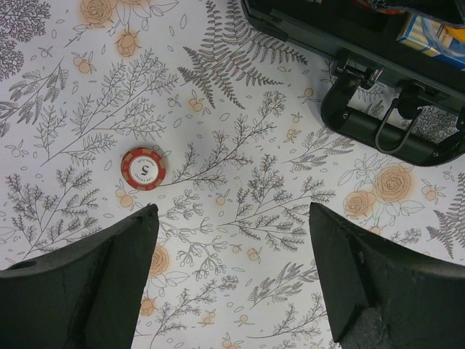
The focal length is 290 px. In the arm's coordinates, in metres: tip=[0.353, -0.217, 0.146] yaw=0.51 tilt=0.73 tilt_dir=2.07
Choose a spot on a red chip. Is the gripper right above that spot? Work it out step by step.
Red chip: at (142, 166)
Going straight down, the gripper lands at: (232, 177)
Error right in the image ≈ -0.083 m
Error up in the image ≈ 0.012 m
Image right, in the arm's axes = (cos(yaw), sin(yaw)) = (cos(0.51), sin(0.51)) = (0.873, 0.488)
Image up, in the arm's axes = (-sin(yaw), cos(yaw)) = (-0.488, 0.873)
Move = error right * image right + error up * image up = -0.083 * (0.873, 0.488) + 0.012 * (-0.488, 0.873) = (-0.078, -0.030) m
New position = tip + move = (0.353, -0.217) + (-0.078, -0.030) = (0.275, -0.247) m
Distance to move = sqrt((-0.078)^2 + (-0.030)^2) = 0.084 m
Lined up (within 0.02 m)? 0.084 >= 0.02, so no
